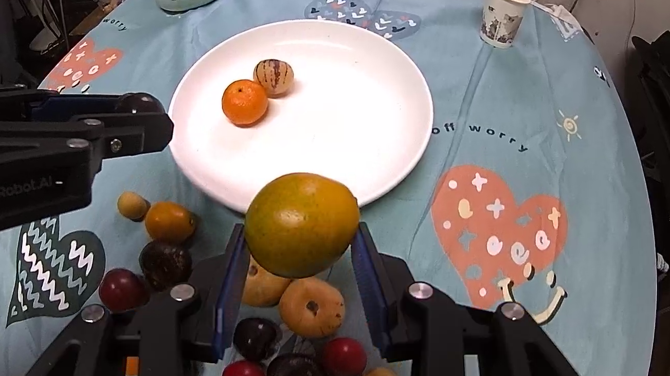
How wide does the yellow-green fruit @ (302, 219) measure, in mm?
37 millimetres.
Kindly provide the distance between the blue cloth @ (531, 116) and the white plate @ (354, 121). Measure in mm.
221 millimetres.
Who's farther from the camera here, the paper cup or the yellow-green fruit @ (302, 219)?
The paper cup.
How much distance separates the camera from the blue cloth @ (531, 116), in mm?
302 millimetres.
